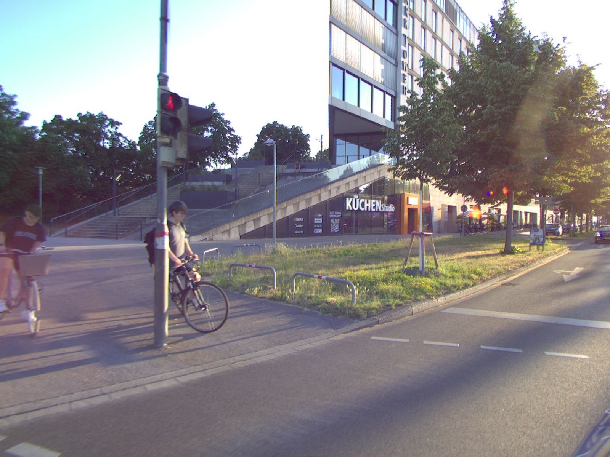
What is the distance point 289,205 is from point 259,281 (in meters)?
17.8

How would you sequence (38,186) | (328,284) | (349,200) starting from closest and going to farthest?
1. (328,284)
2. (349,200)
3. (38,186)

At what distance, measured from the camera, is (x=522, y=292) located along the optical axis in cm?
879

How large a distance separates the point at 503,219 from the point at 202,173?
5591 cm

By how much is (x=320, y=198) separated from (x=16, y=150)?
1164 inches

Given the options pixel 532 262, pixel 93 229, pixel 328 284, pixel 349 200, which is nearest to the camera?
pixel 328 284

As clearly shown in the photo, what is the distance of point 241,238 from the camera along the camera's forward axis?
23563 mm

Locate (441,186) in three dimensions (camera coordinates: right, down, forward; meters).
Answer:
(7.46, -2.21, 20.48)

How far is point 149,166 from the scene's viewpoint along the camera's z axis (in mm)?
47579

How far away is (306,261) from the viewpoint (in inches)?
475

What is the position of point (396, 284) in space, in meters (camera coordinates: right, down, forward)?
(1.92, 1.12, 7.86)

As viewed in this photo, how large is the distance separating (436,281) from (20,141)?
41702 mm

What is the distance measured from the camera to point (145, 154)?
4964 centimetres

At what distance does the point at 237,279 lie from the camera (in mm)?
8804

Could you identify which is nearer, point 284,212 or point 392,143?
point 392,143

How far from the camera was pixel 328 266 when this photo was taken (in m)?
11.1

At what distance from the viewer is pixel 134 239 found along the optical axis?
71.8 feet

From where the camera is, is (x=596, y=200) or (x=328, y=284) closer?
(x=328, y=284)

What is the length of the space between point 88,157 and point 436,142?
41.5 meters

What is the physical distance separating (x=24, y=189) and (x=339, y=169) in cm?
2955

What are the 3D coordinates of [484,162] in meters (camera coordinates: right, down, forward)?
(8.24, -2.90, 17.12)

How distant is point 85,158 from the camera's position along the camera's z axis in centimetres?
4255

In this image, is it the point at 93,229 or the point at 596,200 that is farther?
the point at 596,200
